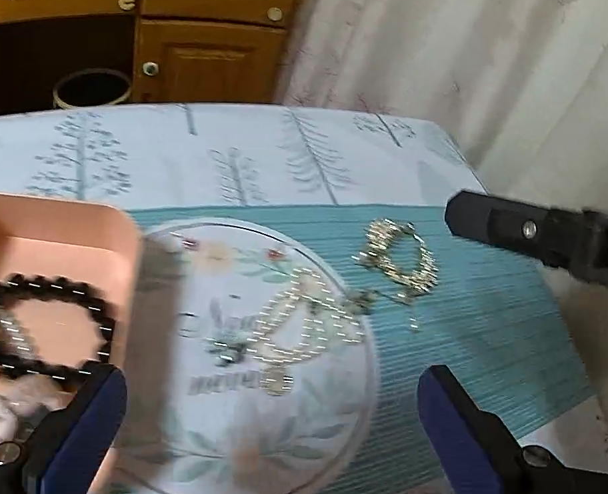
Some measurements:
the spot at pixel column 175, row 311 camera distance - 25.2 centimetres
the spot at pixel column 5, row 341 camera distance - 19.1 centimetres
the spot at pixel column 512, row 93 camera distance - 43.6 centimetres
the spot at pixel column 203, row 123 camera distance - 37.4 centimetres
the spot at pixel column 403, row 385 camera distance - 26.7 centimetres
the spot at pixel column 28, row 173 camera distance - 27.9 centimetres
